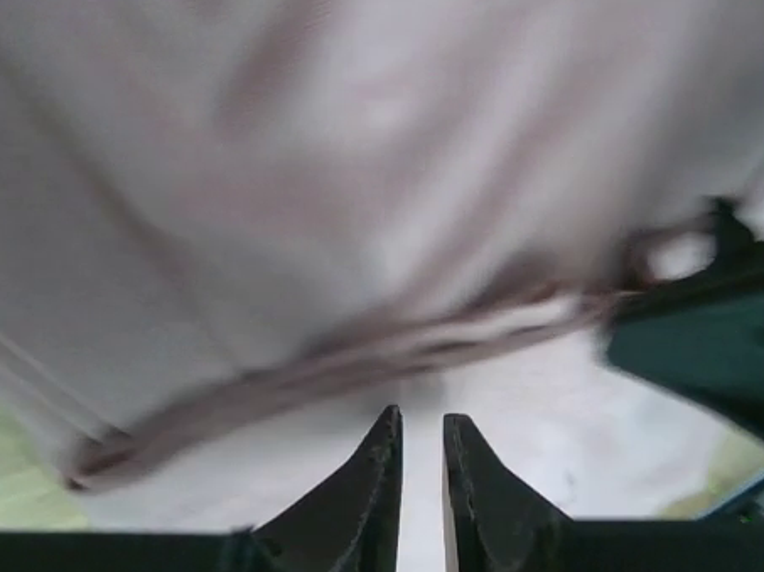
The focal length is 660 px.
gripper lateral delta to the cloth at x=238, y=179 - 0.029 meters to the left
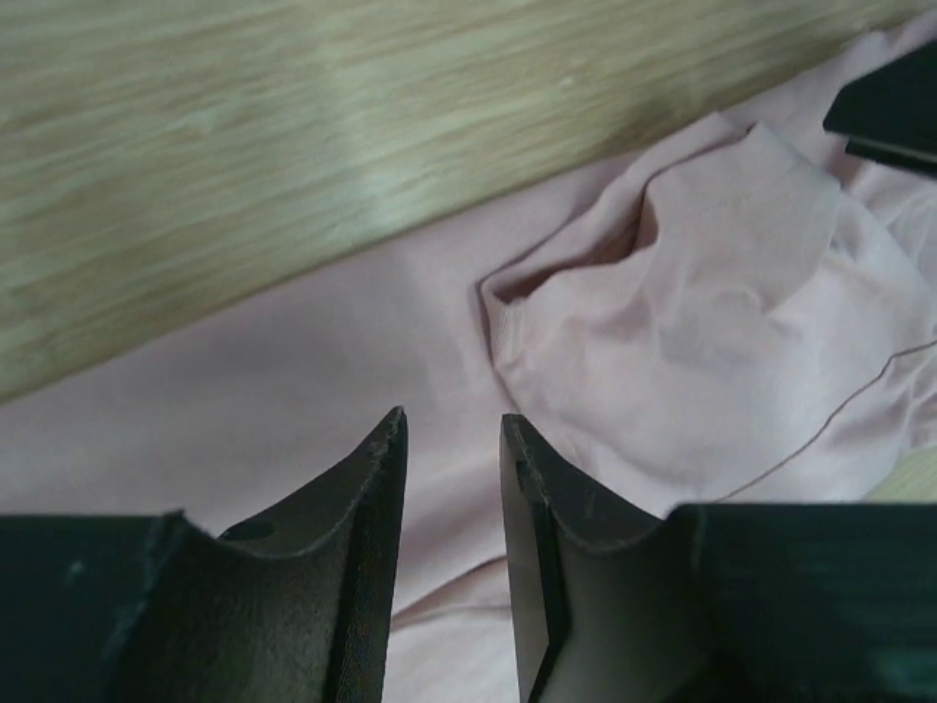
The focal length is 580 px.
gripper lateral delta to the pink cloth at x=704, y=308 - 0.093 meters to the right
